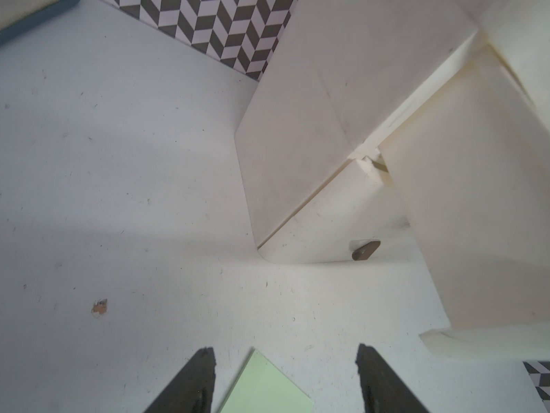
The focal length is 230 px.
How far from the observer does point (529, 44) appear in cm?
10.0

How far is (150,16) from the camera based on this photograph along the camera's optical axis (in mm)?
365

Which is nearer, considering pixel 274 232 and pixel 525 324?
pixel 525 324

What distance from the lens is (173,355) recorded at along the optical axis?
180 millimetres

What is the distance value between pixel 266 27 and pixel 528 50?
40.0 cm

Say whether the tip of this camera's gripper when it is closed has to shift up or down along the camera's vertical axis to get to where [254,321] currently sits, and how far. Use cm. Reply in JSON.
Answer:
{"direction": "down", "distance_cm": 5.4}

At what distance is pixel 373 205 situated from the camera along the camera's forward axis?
189mm

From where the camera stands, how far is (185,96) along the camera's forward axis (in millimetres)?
327

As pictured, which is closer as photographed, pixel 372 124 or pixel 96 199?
pixel 372 124

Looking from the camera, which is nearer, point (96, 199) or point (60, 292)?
point (60, 292)

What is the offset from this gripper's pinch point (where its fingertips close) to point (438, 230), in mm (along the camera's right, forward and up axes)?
(92, 37, 42)

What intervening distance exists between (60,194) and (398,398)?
0.257m

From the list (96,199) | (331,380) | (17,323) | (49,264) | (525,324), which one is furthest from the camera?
(331,380)

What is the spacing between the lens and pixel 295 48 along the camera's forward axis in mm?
216

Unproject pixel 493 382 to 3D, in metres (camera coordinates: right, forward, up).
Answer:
(0.402, 0.413, -0.303)

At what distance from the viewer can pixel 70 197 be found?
194 mm

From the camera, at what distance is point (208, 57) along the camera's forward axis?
1.332ft

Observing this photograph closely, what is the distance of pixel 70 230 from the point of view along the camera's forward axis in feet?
0.602

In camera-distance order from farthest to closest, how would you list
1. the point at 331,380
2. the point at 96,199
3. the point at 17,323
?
1. the point at 331,380
2. the point at 96,199
3. the point at 17,323

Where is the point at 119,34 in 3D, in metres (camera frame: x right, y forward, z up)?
(-0.209, 0.318, 0.216)

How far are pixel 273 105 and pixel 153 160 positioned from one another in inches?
5.57

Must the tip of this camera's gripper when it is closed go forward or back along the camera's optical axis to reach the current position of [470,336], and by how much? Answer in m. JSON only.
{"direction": "forward", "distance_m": 0.023}

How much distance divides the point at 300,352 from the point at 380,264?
22.2 cm

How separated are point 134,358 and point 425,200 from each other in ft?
0.735

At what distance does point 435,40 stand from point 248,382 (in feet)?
0.854

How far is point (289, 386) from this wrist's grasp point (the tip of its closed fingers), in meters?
0.164

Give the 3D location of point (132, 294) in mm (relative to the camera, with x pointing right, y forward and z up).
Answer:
(-116, 185, -68)
